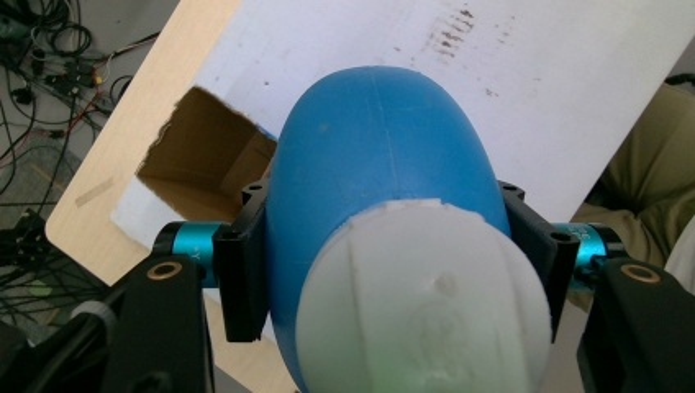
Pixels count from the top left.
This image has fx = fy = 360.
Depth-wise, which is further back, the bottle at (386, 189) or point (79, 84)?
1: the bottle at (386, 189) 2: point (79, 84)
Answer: 2
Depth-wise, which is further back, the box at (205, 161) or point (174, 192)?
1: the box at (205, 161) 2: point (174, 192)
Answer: 1
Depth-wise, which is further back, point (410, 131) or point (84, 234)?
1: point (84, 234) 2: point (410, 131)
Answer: 1
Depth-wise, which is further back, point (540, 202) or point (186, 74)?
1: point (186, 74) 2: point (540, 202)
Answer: 1
